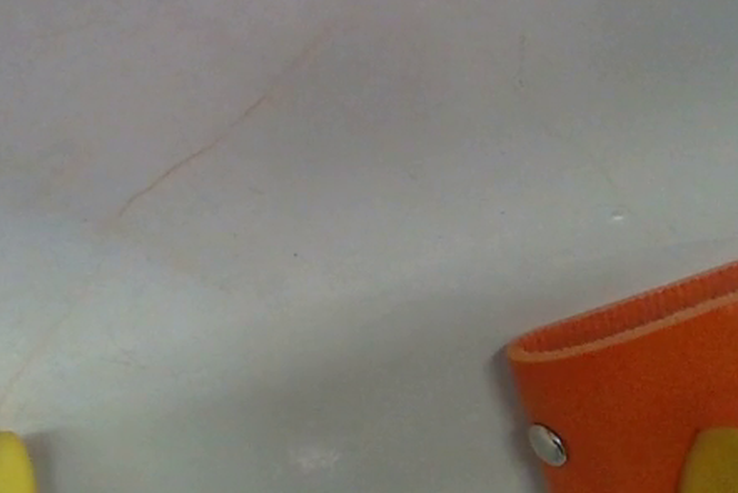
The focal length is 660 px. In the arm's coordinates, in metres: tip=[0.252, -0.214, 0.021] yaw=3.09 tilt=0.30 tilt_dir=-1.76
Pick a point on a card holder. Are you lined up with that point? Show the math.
Card holder: pixel (715, 370)
Spot straight below the gripper: (357, 440)
Gap right in the picture ≈ 0.047 m
Gap up in the picture ≈ 0.014 m
Picture right, in the arm's axes = (cos(yaw), sin(yaw)) = (cos(3.09), sin(3.09)) = (-0.999, 0.052)
Picture up, in the arm's axes = (-sin(yaw), cos(yaw)) = (-0.052, -0.999)
Move = gap right × picture right + gap up × picture up = 0.047 × (-0.999, 0.052) + 0.014 × (-0.052, -0.999) = (-0.048, -0.012) m
Target = tip + move = (0.252, -0.214) + (-0.048, -0.012) = (0.204, -0.226) m
Length of the move = √((-0.048)² + (-0.012)²) = 0.049 m
Lined up (within 0.02 m)? 0.049 ≥ 0.02, so no
